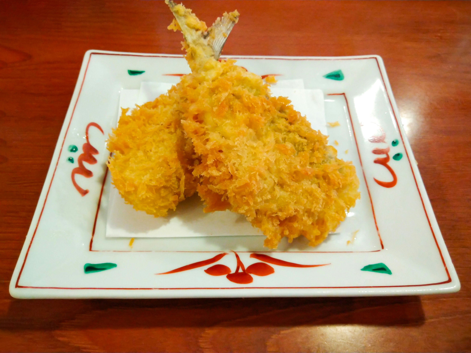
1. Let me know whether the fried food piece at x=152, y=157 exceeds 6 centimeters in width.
No.
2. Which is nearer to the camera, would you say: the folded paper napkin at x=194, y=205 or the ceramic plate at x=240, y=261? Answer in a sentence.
In this photo, of the folded paper napkin at x=194, y=205 and the ceramic plate at x=240, y=261, the one closer to the camera is the ceramic plate.
